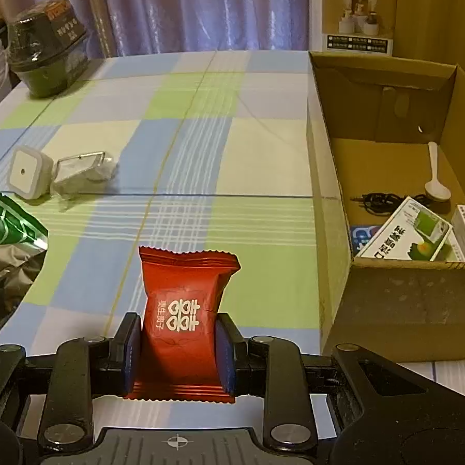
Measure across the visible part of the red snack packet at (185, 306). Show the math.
Actual span ≈ 5.8 cm
Edges: (180, 399), (188, 253)
Span in pixels = √((188 - 180)² + (399 - 253)²) = 146 px
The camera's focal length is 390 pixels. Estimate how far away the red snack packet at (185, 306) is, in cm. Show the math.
Distance = focal length · actual span / span in pixels = 390 · 5.8 / 146 = 15.5 cm
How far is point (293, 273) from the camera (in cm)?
36.4
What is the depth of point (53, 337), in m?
0.35
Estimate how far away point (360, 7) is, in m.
0.50
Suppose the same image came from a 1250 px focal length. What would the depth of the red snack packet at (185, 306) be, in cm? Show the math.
Distance = focal length · actual span / span in pixels = 1250 · 5.8 / 146 = 49.7 cm
